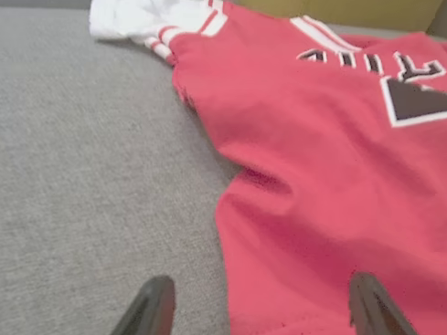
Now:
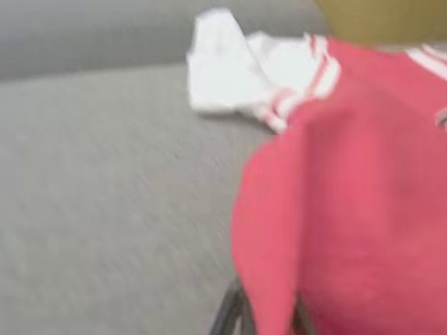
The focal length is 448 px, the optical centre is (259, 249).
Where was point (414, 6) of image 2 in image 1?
out of view
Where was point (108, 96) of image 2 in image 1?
[16, 16]
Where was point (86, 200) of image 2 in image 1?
out of view
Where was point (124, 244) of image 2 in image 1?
[19, 116]
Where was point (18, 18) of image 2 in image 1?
out of view
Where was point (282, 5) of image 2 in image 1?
out of view
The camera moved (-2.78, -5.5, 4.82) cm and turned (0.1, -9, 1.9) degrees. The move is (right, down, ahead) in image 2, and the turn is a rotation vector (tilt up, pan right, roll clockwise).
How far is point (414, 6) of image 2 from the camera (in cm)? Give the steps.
In image 1: out of view, so can't triangulate
Estimated depth: about 52.7 cm
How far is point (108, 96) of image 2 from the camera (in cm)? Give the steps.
In image 1: (16, 16)
Lens distortion: too large to triangulate
Estimated depth: about 24.3 cm
